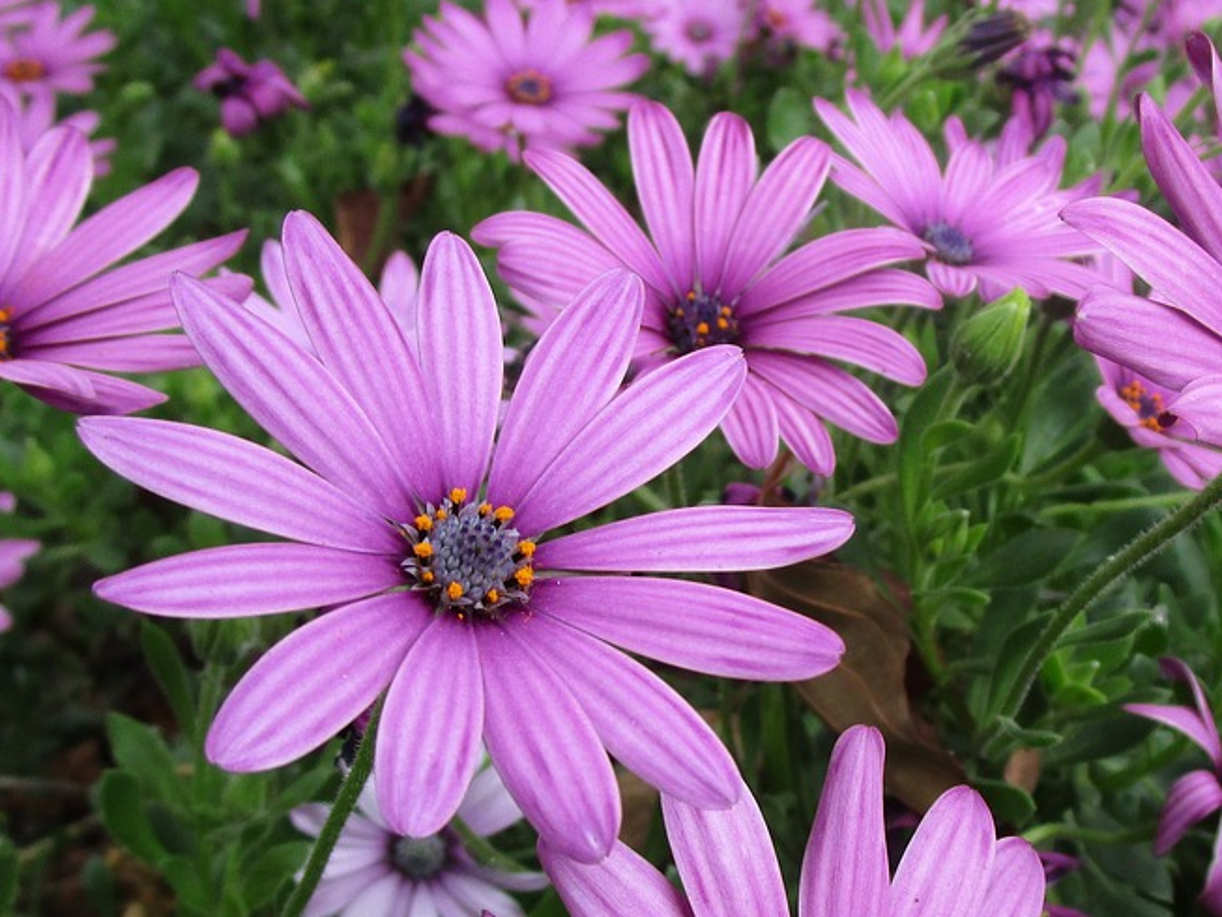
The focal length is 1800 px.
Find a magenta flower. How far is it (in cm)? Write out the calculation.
Position in the image: (463, 545)
Endpoints: (83, 423), (814, 674)
Apparent size = sqrt((814 - 83)**2 + (674 - 423)**2) = 773 px
Real size ~ 6.2 cm
Distance from the camera = focal length * real size / apparent size = 1800 * 6.2 / 773 = 14.4 cm
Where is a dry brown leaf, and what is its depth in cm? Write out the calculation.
Position in the image: (869, 672)
Endpoints: (809, 564), (934, 798)
Apparent size = sqrt((934 - 809)**2 + (798 - 564)**2) = 265 px
Real size ~ 2.9 cm
Distance from the camera = focal length * real size / apparent size = 1800 * 2.9 / 265 = 19.7 cm
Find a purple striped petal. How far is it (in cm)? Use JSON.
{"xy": [844, 895], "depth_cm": 14.5}
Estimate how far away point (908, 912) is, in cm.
14.6
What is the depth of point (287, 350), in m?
0.145
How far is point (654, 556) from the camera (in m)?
0.146
